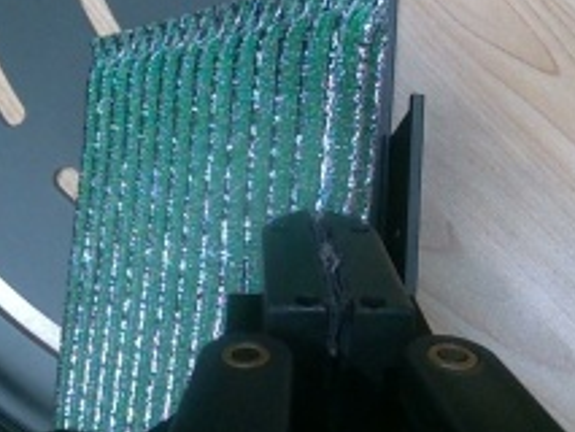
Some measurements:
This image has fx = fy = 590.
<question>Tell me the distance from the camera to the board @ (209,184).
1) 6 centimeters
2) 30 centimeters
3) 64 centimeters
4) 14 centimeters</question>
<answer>4</answer>
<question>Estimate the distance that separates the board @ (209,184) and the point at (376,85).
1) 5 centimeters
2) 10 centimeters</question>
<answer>1</answer>
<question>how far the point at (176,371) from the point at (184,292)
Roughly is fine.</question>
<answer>2 centimeters</answer>
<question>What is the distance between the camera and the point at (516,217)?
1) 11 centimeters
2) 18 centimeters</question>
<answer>2</answer>
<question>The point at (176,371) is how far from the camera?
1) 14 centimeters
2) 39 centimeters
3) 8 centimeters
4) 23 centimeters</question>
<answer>1</answer>
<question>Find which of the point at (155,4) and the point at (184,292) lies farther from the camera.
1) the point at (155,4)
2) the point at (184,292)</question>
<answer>1</answer>
